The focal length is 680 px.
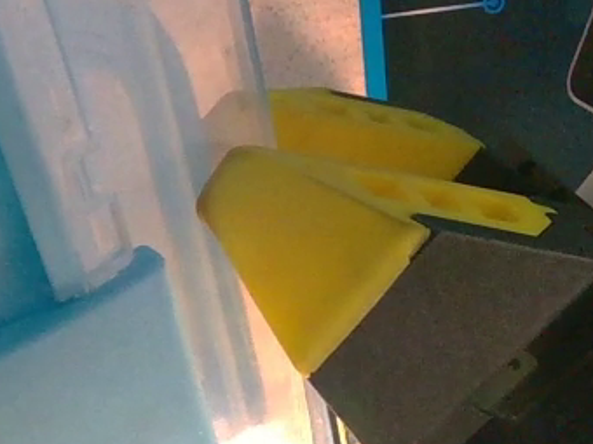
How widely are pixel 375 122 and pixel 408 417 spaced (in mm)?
67

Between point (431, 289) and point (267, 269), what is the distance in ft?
0.094

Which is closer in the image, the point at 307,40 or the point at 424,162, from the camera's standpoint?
the point at 424,162

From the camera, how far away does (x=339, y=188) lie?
0.117m

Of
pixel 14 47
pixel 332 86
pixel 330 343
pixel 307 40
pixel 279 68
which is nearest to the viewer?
pixel 14 47

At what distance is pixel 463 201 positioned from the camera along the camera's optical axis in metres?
0.129

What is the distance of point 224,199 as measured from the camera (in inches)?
4.96

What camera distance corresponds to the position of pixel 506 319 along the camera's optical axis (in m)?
0.122

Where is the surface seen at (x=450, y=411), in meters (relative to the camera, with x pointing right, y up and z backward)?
(0.029, -0.036, -0.130)

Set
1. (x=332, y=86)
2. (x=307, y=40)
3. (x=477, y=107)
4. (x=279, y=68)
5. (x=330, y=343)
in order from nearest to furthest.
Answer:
(x=330, y=343) → (x=279, y=68) → (x=307, y=40) → (x=332, y=86) → (x=477, y=107)

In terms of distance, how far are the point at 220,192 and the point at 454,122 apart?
20.38 inches

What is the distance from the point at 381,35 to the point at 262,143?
1.668 ft

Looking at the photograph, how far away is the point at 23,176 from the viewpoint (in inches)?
3.59

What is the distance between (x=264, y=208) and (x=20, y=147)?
0.046 metres

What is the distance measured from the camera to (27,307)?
0.094 m

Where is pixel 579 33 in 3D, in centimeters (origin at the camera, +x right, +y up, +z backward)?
(22.1, 14.7, -55.0)

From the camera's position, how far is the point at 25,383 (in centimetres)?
8.9

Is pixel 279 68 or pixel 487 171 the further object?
pixel 279 68

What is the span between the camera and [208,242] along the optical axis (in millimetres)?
131

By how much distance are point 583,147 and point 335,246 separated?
1.684ft

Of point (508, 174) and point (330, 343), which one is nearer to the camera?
point (330, 343)

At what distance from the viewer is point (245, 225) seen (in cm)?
12.4

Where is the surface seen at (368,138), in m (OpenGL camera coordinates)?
(0.016, 0.019, -0.156)
